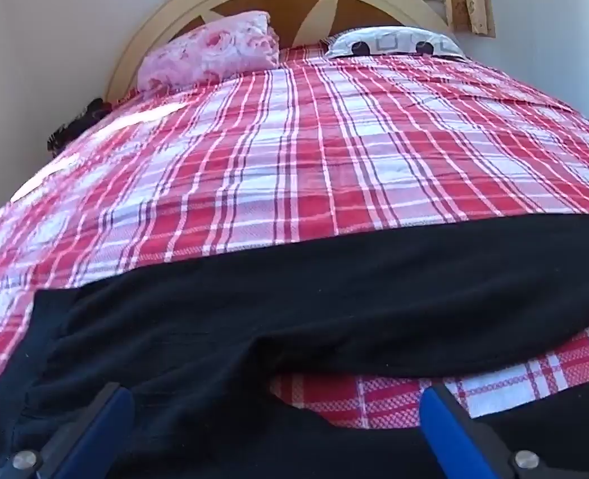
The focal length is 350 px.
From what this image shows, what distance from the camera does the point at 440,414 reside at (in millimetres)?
90

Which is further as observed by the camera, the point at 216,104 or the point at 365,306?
the point at 216,104

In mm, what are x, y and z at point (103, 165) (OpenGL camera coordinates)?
(-375, 161, -602)

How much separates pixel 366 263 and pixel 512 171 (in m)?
0.275

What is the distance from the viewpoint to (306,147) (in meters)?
0.488

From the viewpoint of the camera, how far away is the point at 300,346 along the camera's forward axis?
19.0cm

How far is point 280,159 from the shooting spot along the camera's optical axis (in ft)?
1.494

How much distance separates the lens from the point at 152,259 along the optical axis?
32.5 cm

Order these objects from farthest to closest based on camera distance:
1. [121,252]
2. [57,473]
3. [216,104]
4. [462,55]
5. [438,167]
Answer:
1. [462,55]
2. [216,104]
3. [438,167]
4. [121,252]
5. [57,473]

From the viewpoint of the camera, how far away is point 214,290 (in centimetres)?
27.3

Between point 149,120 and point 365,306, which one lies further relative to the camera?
point 149,120

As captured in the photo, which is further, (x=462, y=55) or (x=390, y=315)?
(x=462, y=55)

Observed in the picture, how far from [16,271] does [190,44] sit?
3.607 feet

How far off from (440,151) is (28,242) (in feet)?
2.017

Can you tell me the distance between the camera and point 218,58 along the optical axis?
1.097 metres

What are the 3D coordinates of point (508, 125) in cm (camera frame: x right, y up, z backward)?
(40.1, 22.8, -53.5)

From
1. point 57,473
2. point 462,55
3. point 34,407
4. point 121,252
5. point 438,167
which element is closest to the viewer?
point 57,473

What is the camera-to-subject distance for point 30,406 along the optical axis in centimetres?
17.8

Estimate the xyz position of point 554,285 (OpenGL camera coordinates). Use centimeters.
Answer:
(19.1, -2.5, -19.8)

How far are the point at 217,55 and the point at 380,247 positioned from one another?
1.109 m

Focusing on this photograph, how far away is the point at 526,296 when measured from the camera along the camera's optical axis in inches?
7.74

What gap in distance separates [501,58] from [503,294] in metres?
1.990

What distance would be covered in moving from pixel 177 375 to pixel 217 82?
110.7 centimetres
